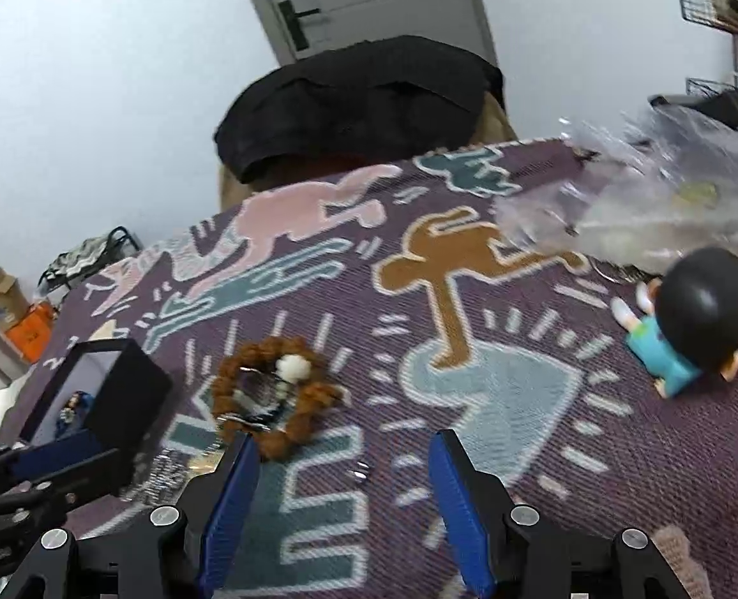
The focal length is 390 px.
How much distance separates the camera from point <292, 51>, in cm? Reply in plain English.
Point <292, 51> sits 135 centimetres from the camera.

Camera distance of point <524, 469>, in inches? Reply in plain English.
Looking through the camera, point <524, 469> is about 7 inches away.

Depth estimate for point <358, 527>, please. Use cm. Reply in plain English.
The distance from the camera to point <358, 527> is 18 centimetres.

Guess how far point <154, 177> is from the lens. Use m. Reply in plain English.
Point <154, 177> lies at roughly 1.59 metres from the camera.

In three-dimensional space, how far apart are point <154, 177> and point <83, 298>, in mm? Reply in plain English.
The distance separating point <154, 177> and point <83, 298> is roughly 1354 millimetres.

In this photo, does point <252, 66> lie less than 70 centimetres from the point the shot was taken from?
no

